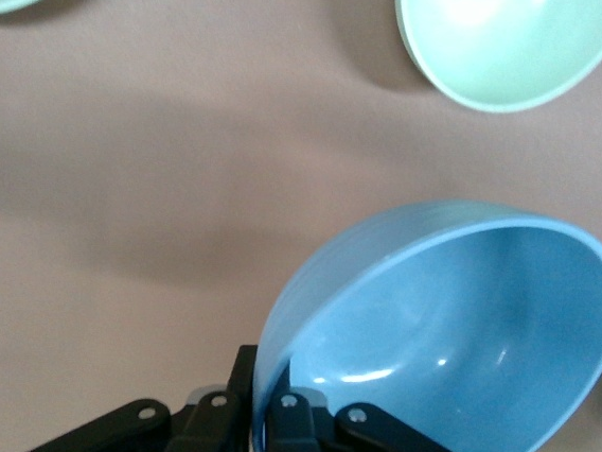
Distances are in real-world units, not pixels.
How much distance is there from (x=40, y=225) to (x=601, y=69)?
41.6cm

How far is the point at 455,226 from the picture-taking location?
0.343ft

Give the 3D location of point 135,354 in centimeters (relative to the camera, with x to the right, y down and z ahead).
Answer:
(-14.0, 10.9, 34.0)

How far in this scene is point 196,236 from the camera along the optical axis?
0.304 meters

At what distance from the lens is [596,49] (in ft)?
0.787

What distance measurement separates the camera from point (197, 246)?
307mm

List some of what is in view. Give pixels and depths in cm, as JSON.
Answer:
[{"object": "blue bowl", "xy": [457, 330], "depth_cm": 18.3}]

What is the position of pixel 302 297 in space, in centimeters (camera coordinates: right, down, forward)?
(0.0, 2.1, 11.9)

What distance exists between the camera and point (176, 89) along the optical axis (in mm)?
262

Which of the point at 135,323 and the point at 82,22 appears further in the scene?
the point at 135,323

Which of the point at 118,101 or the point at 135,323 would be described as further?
the point at 135,323

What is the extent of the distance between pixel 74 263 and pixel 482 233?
0.278 metres

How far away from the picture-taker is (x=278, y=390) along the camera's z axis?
0.405ft

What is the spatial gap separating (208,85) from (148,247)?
0.126 meters

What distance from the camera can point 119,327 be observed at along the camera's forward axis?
327 mm

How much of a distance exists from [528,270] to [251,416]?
117mm

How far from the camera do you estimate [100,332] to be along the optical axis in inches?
12.86

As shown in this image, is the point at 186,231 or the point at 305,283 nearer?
the point at 305,283
